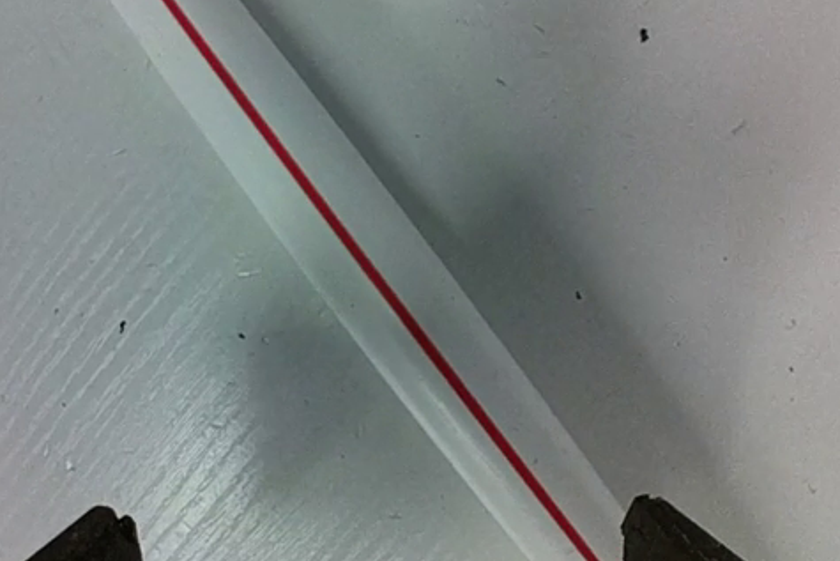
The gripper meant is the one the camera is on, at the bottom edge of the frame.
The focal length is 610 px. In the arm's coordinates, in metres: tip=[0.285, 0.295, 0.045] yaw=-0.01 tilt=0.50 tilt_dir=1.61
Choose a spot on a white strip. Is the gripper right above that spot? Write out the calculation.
White strip: at (312, 137)
Going straight down, the gripper lands at: (391, 455)
Error right in the picture ~ -0.018 m
Error up in the picture ~ 0.078 m
Picture right, in the arm's axes = (cos(yaw), sin(yaw)) = (cos(-0.01), sin(-0.01)) = (1.000, -0.010)
Picture up, in the arm's axes = (-sin(yaw), cos(yaw)) = (0.010, 1.000)
Move = error right * picture right + error up * picture up = -0.018 * (1.000, -0.010) + 0.078 * (0.010, 1.000) = (-0.017, 0.078) m
Goal = tip + move = (0.285, 0.295) + (-0.017, 0.078) = (0.268, 0.373) m
Length of the move = sqrt((-0.017)**2 + 0.078**2) = 0.080 m
Lined up (within 0.02 m)? 0.080 >= 0.02, so no
